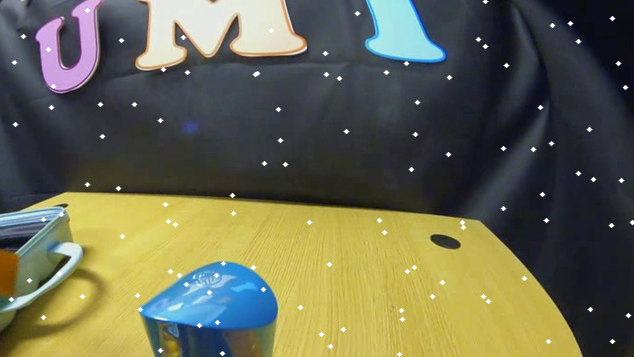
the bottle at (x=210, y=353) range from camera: 2.7 in
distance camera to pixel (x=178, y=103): 24.0 in
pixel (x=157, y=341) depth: 2.7 in
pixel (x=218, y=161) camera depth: 25.5 in
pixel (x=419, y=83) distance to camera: 24.3 in
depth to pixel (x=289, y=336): 9.8 in
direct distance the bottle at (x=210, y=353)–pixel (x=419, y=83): 27.1 in
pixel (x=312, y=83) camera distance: 24.2 in
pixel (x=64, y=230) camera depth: 11.9 in
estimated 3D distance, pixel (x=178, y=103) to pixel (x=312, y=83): 12.0 in
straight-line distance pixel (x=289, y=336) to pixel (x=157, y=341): 8.5 in
